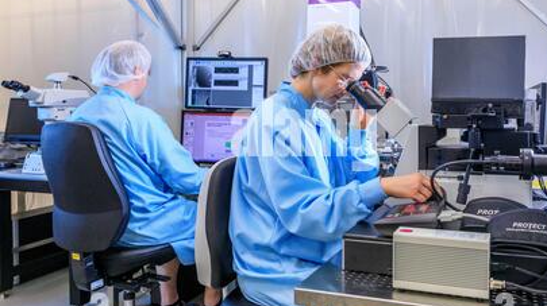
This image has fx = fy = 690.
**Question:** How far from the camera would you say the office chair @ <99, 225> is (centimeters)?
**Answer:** Looks like 288.6 centimeters.

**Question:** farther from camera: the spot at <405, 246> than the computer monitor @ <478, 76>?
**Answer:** No

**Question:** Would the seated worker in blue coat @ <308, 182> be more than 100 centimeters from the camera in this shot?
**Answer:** Yes

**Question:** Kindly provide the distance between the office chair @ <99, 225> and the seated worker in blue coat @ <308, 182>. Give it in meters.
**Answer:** Straight line: 1.120 meters.

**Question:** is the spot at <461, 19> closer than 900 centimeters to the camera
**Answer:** Yes

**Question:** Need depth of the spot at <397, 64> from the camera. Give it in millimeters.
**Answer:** 4228 millimeters, roughly.

